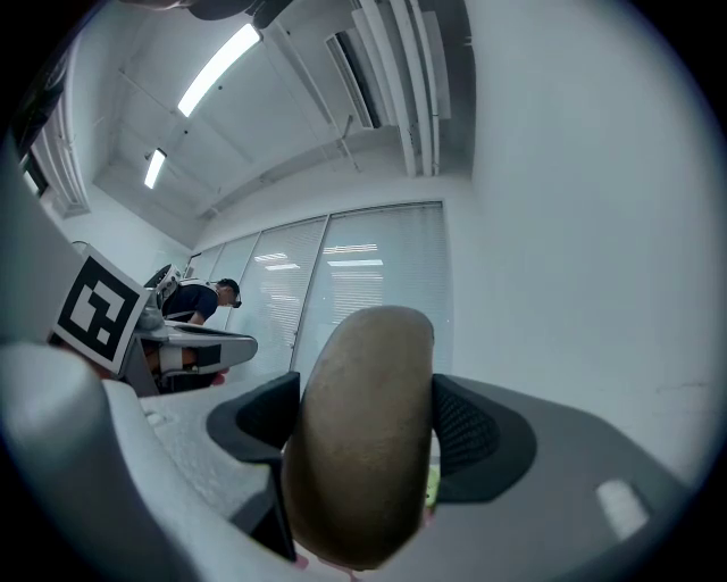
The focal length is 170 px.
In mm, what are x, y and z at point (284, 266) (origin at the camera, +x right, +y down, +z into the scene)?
(-796, -247, 1590)

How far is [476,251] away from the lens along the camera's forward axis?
3.376 ft

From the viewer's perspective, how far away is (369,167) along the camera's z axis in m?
1.759

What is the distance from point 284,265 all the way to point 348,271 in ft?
2.378

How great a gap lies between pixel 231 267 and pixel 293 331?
5.167 feet

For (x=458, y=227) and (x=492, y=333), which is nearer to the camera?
(x=492, y=333)

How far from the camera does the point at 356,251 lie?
4.508 feet

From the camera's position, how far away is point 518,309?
59.2 centimetres

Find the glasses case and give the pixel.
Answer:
(362, 438)

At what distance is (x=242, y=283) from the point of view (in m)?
1.743

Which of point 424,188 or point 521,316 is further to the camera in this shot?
point 424,188

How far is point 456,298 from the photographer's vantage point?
97.6cm

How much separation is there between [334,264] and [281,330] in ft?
2.325

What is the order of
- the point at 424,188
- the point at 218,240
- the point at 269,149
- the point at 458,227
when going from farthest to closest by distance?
the point at 218,240, the point at 269,149, the point at 424,188, the point at 458,227

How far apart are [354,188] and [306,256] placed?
0.911 metres

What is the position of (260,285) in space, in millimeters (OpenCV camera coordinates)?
(-1080, -60, 1612)

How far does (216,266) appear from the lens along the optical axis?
219.3 centimetres

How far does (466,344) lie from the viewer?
86.0 centimetres
